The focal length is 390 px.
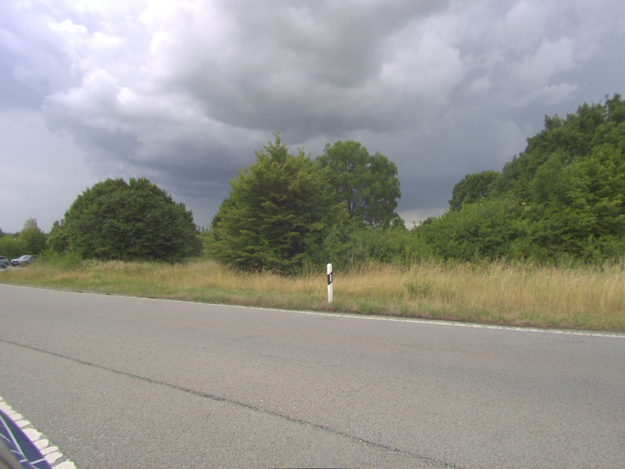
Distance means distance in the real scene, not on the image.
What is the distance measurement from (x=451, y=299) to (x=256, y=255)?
9799 millimetres

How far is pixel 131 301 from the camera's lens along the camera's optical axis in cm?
1141

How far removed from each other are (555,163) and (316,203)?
12.8 meters

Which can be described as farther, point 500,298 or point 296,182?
point 296,182

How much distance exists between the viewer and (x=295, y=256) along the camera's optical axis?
61.7ft

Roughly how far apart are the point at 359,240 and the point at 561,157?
14.1 metres

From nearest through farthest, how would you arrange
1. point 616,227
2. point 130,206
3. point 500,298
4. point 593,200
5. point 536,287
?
1. point 500,298
2. point 536,287
3. point 616,227
4. point 593,200
5. point 130,206

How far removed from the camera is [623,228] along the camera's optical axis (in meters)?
18.3

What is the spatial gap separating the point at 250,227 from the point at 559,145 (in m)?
20.5

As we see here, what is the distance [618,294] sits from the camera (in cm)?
964

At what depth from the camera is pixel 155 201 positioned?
33.5 metres

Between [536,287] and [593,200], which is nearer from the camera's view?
[536,287]

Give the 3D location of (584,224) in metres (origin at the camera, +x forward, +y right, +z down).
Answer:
(18.17, 12.77, -0.47)

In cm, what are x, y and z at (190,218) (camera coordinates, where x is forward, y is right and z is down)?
(6653, -2072, -259)

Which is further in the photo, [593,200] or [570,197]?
[570,197]

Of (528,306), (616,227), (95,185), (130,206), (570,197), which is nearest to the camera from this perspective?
(528,306)

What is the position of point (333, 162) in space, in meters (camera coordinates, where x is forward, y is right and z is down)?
(24.79, 1.36, -4.46)

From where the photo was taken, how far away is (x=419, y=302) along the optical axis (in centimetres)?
1015

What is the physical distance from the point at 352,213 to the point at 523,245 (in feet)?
31.2

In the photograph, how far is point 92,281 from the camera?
18069 millimetres

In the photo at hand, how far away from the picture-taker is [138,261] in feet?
97.5

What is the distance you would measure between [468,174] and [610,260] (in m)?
29.9

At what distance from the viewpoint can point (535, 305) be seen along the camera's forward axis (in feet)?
30.4
